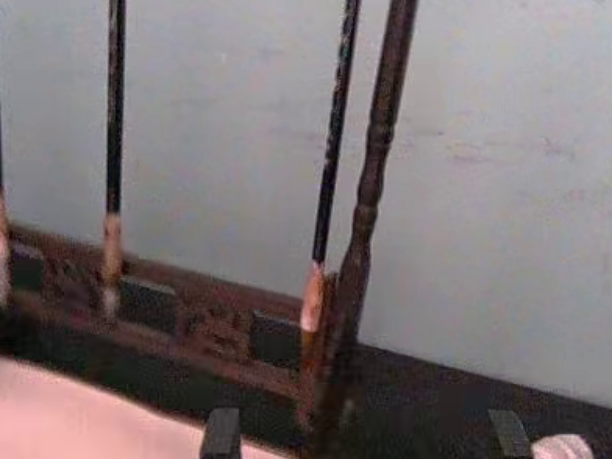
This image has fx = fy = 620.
- Is it point (x=38, y=49) or point (x=553, y=341) that's closer to the camera? Tell me briefly.
- Point (x=553, y=341) sits closer.
- What distance separates point (x=139, y=353) from the camera? Tell me briefly.
- Its depth is about 0.436 m.
- Guess how far point (x=288, y=273) is from the lens. Tell me briefly.
- The depth is 0.515 m.
- Straight-line distance, point (x=553, y=341) to point (x=423, y=153)? Tell me briefly.
- Looks like 0.173 m.
- Determine whether point (x=344, y=150) is positioned at a distance of less than 1 m from the camera.
- Yes
